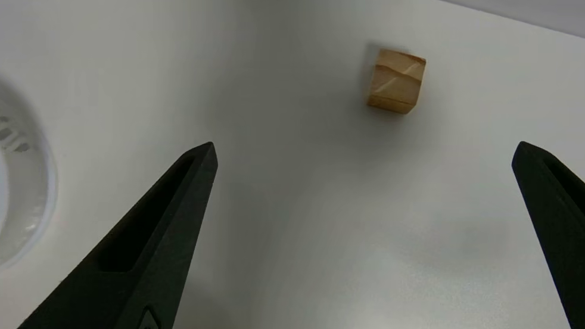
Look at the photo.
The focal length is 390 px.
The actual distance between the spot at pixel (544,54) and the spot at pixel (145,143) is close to 10.0 inches.
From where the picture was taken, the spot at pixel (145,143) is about 9.6 inches away.
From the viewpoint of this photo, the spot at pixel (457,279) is 8.7 inches away.
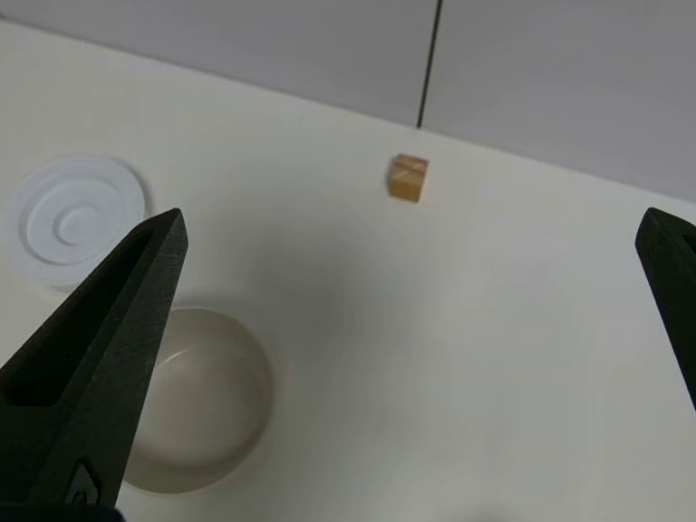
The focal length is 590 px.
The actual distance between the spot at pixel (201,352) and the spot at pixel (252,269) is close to 3.0 inches.
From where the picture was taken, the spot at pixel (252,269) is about 18.0 inches away.
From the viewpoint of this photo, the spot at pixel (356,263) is 18.2 inches away.
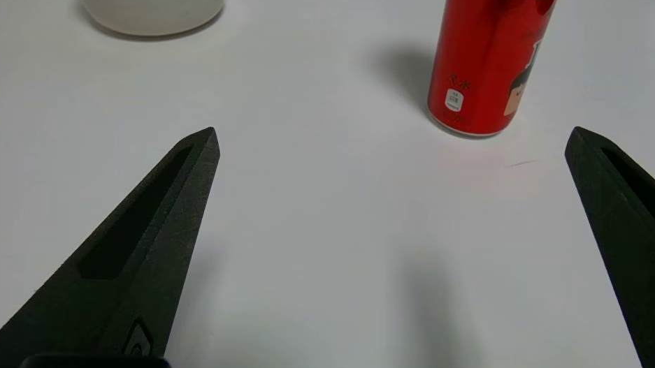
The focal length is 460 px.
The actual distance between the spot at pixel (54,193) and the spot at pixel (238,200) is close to 3.5 inches.
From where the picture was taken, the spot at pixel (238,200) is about 9.2 inches away.
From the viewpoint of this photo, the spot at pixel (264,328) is 7.3 inches away.
